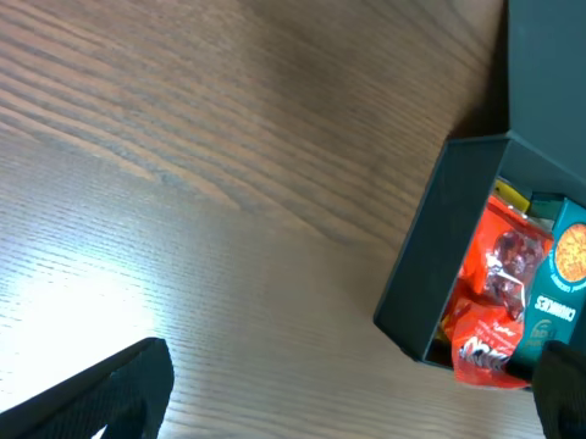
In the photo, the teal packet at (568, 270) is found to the right of the gripper.
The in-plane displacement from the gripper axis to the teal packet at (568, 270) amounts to 21.0 centimeters right and 13.8 centimeters down.
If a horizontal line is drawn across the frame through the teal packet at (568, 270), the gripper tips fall below it.
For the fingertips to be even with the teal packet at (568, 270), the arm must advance 24.9 centimeters.
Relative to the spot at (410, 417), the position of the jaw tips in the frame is higher.
